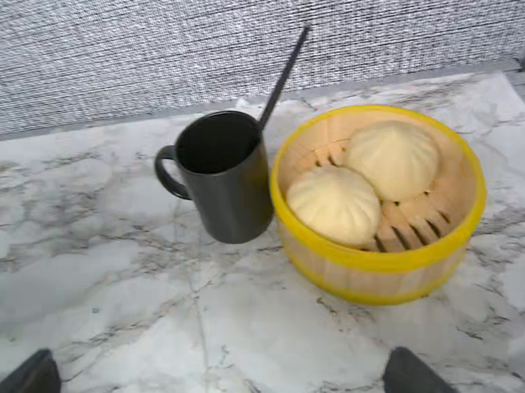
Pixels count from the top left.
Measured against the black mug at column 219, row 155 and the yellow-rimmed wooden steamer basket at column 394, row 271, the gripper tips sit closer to the yellow-rimmed wooden steamer basket.
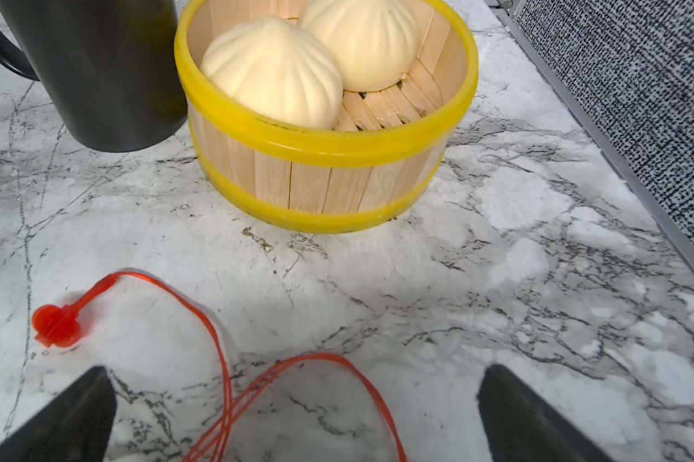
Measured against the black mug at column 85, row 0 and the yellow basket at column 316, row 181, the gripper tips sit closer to the yellow basket.
